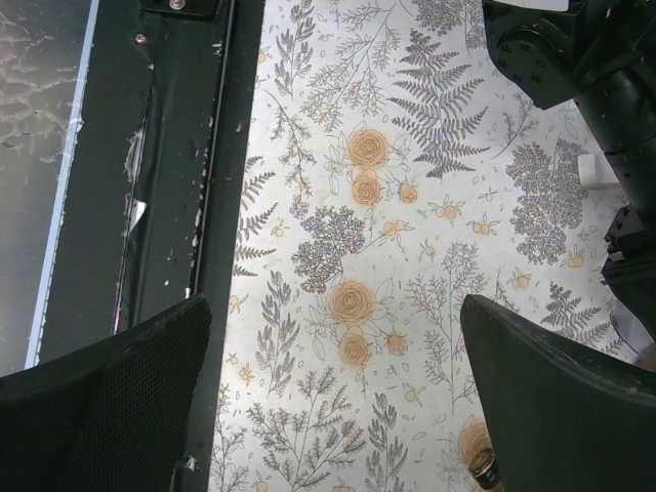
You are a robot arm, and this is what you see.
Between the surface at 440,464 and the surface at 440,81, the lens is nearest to the surface at 440,464.
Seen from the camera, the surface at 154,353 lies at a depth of 4.2 inches.
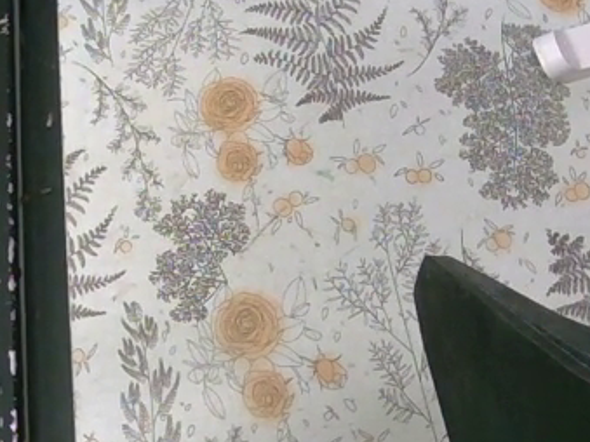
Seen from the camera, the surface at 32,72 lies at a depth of 20.0 inches.
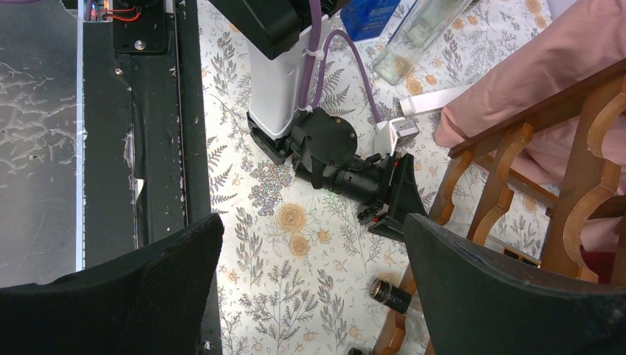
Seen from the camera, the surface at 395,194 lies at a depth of 15.4 inches.
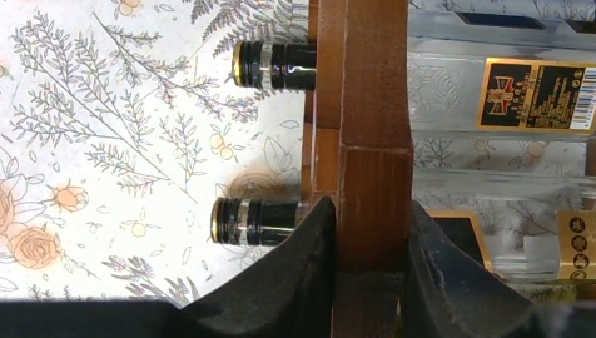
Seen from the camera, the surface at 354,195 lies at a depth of 4.7 inches.
